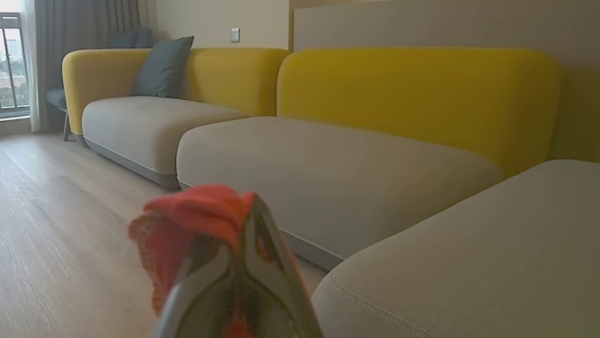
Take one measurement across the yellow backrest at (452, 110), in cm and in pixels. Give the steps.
True size ≈ 115.0 cm
Endpoints: (277, 105), (555, 113)
Size in the image = √((555 - 277)² + (113 - 105)²) = 278 px
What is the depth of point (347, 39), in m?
2.085
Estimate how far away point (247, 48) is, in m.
2.299
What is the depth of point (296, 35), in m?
2.360
